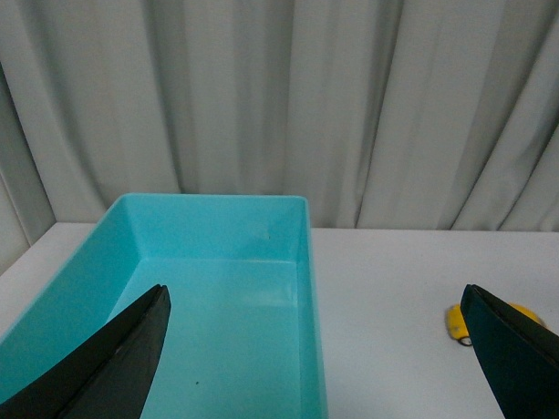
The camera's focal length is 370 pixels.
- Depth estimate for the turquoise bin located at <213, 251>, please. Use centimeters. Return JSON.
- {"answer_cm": 49.8}
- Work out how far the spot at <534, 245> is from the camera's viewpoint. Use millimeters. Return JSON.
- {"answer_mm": 555}
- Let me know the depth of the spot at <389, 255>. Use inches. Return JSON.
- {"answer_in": 20.7}
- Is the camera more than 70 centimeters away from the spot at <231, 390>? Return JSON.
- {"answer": false}
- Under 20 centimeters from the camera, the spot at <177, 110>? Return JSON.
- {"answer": false}
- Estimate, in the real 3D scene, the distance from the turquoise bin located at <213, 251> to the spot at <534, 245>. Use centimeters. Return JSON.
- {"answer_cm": 48.5}
